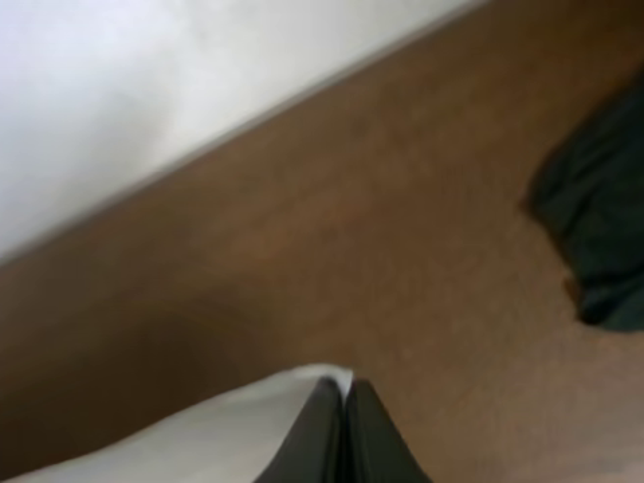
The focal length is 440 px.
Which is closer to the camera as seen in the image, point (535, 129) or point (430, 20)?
point (535, 129)

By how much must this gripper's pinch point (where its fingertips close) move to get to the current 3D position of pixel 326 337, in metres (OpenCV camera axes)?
(0.000, 0.049, 0.287)

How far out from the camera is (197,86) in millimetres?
419

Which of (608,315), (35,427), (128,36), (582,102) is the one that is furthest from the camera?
(35,427)

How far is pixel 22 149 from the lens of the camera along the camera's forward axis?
0.41m

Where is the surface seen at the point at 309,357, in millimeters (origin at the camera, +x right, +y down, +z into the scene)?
(-11, 101, 381)

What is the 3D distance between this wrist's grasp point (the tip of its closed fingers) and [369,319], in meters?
0.29

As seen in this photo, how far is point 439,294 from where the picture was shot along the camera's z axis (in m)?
0.37

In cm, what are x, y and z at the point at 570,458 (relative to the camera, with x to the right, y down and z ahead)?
(18.3, 15.9, 30.9)

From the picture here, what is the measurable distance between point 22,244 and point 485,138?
0.51m

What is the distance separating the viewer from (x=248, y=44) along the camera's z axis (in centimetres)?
40.0

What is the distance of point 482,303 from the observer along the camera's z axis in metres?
0.36

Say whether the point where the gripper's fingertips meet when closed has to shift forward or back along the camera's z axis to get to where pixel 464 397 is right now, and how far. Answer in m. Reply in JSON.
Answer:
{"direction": "forward", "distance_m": 0.245}

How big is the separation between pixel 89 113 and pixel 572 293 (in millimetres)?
445

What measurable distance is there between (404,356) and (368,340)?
3.3 centimetres

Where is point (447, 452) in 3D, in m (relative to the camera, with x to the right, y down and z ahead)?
(0.097, 0.163, 0.331)

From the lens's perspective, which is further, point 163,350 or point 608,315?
point 163,350

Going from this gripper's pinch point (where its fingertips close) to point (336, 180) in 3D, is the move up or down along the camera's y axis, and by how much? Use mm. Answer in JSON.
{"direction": "up", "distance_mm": 94}

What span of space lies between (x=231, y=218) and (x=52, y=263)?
0.692ft

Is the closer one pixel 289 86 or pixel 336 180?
pixel 336 180

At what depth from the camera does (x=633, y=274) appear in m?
0.33

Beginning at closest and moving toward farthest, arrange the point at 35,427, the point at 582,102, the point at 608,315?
the point at 608,315, the point at 582,102, the point at 35,427

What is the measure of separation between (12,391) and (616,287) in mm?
566

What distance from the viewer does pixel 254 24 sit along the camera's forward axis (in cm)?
38.4

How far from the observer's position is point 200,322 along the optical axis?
0.42m

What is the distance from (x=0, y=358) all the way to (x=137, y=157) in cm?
25.2

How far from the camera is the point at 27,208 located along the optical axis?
471 millimetres
